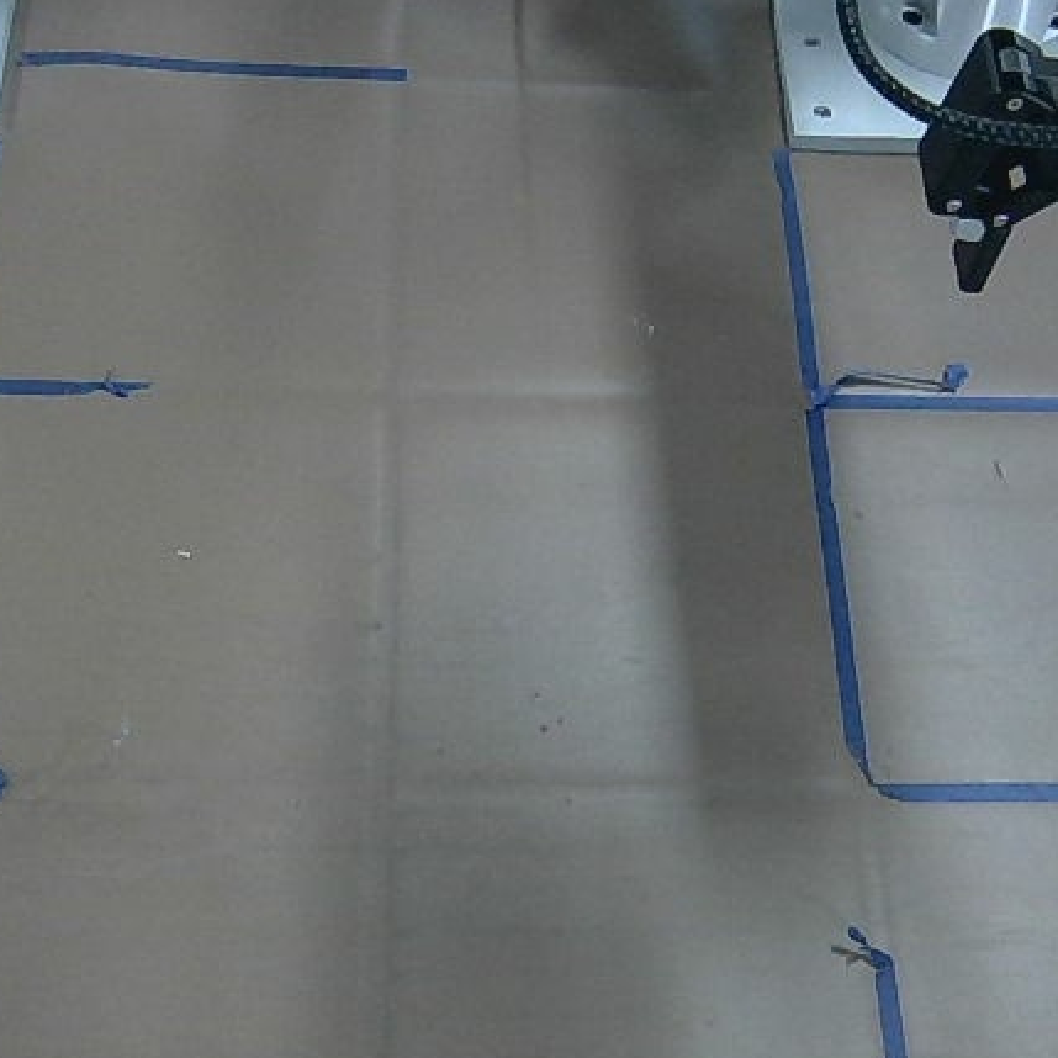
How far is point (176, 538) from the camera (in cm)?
91.5
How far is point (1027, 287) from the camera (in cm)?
103.4
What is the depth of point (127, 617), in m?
0.90
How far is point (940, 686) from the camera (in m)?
0.90
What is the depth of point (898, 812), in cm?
86.1
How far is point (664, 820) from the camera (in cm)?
85.5
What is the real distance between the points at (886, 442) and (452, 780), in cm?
32.1
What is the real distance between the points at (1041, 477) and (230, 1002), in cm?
52.1
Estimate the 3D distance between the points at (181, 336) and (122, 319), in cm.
3.6
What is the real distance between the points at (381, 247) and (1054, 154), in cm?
53.6
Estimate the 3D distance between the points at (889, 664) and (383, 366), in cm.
32.7
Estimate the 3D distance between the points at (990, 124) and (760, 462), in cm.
43.3
